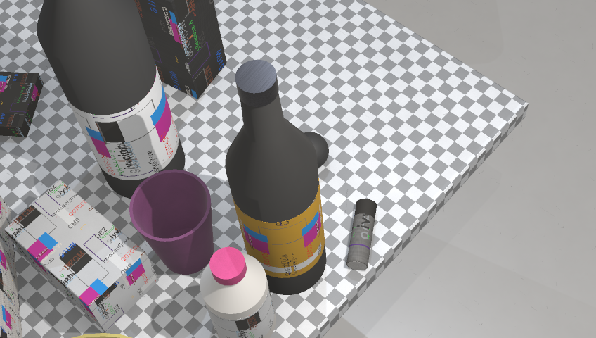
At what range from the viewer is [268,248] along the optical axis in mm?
809

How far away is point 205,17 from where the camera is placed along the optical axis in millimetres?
958

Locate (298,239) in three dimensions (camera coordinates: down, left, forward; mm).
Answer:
(61, 0, 800)

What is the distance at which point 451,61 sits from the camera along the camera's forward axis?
1.03m

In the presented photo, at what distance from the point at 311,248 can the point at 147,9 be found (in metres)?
0.30

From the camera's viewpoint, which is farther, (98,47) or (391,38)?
(391,38)

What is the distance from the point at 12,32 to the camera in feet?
3.59

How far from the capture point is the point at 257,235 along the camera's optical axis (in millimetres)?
794

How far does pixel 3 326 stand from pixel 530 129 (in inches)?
55.41

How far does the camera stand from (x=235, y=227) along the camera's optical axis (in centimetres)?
93.5

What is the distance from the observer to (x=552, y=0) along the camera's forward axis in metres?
2.17

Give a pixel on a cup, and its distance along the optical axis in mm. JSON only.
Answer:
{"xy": [174, 216], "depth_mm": 915}

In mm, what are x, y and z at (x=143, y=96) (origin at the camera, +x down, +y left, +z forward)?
(-66, 141, 833)

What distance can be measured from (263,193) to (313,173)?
4.5cm

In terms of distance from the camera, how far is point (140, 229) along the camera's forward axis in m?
0.83

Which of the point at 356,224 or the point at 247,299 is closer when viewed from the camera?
the point at 247,299

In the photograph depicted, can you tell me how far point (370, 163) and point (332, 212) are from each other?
7.0cm

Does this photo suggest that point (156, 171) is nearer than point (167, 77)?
Yes
